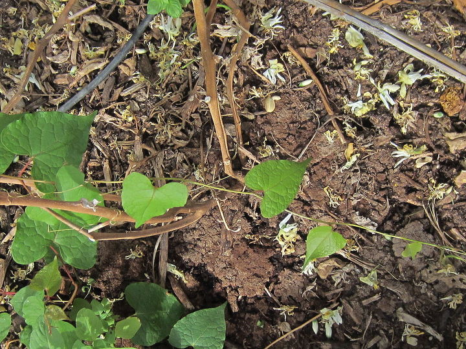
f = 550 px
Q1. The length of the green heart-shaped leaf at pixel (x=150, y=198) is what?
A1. I'd say 3.7 cm.

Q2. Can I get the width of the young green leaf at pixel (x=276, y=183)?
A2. Roughly 3.2 cm.

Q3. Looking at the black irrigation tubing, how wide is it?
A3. It's about 0.6 cm across.

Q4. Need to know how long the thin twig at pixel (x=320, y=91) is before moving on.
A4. About 8.1 cm, I think.

